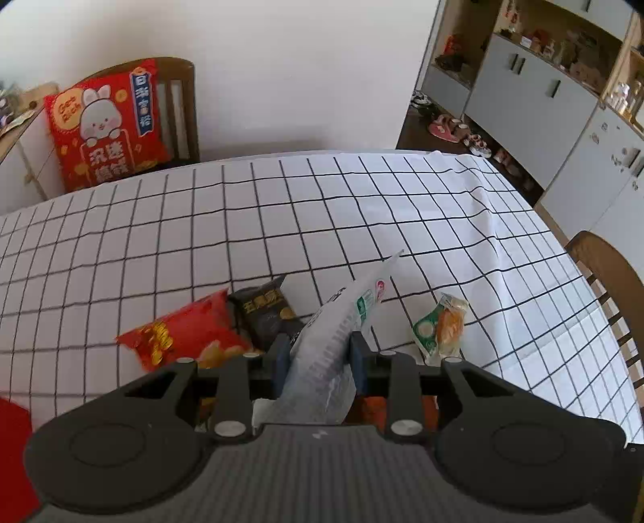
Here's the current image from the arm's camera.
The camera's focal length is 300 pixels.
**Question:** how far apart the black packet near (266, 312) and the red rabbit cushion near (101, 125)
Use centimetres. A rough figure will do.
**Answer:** Approximately 78 centimetres

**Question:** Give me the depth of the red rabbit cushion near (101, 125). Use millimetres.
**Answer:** Approximately 583 millimetres

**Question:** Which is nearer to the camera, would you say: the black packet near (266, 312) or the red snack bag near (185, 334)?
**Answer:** The red snack bag

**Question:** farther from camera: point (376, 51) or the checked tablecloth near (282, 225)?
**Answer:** Point (376, 51)

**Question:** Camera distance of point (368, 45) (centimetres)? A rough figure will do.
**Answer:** Approximately 80 centimetres

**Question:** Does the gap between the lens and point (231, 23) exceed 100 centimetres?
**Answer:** No

